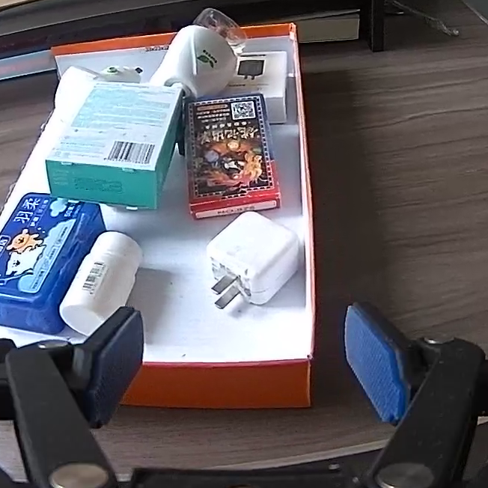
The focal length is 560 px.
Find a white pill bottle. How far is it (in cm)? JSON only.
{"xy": [103, 281], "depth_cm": 28.9}
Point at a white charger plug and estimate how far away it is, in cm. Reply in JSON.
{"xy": [253, 254], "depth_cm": 29.6}
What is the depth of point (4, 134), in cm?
47.5
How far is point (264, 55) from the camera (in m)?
0.467
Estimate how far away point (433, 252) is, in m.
0.323
